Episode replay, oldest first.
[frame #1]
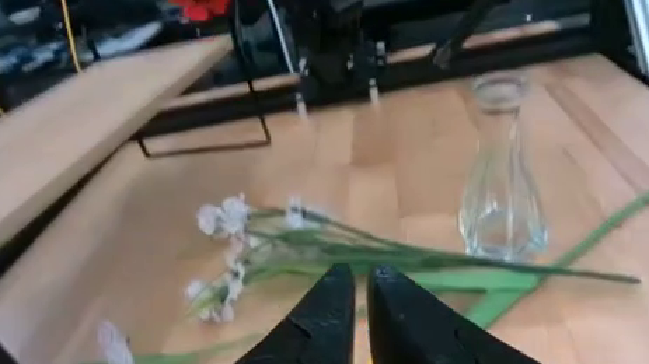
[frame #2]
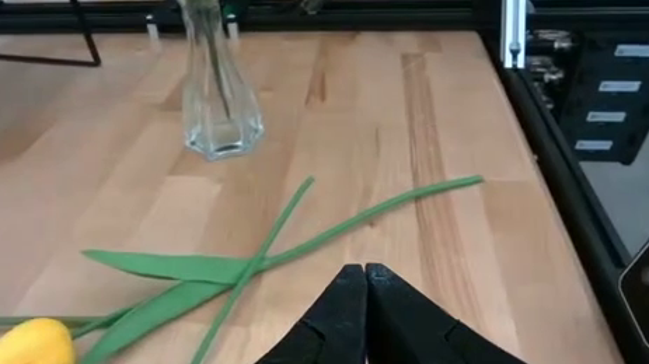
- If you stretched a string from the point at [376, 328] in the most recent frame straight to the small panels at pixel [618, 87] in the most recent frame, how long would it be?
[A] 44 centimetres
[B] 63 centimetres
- B
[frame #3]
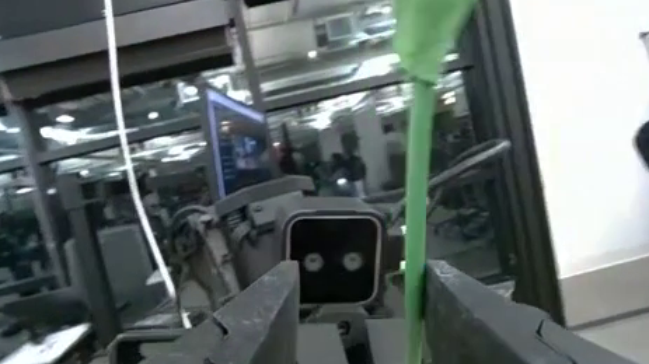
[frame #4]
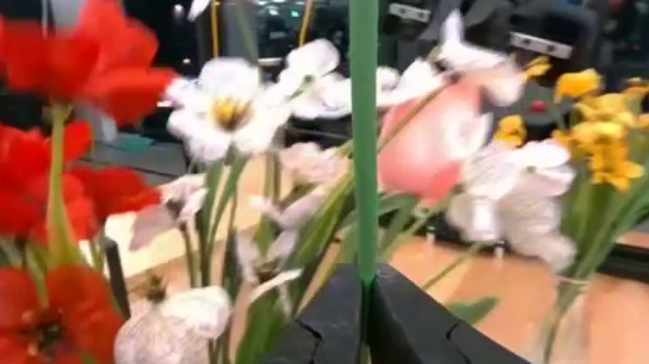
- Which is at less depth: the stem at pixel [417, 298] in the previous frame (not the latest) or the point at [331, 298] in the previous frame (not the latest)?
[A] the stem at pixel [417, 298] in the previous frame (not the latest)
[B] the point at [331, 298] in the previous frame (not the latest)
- A
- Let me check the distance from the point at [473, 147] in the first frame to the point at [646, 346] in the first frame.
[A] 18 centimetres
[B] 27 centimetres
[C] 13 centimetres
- B
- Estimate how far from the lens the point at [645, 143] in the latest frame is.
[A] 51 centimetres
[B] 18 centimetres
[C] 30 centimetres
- C
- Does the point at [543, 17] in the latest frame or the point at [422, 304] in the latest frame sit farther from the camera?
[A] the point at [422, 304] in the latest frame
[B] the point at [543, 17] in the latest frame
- B
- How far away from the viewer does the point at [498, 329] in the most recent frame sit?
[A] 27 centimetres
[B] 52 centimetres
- B
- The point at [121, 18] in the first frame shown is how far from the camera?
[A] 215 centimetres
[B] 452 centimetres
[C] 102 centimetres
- A
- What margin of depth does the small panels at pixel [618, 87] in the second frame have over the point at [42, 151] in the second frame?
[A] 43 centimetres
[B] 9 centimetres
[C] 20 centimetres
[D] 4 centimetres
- C
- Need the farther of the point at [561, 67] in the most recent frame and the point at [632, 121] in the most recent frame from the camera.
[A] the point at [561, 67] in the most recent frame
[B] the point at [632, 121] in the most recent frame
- A
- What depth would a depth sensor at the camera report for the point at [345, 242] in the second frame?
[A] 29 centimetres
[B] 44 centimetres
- A
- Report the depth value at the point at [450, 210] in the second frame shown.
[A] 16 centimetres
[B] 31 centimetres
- B
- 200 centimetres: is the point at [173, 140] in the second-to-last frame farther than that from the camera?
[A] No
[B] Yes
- B
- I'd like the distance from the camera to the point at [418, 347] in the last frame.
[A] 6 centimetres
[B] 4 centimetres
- A
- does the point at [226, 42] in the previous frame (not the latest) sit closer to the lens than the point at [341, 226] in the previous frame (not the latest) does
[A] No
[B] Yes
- A
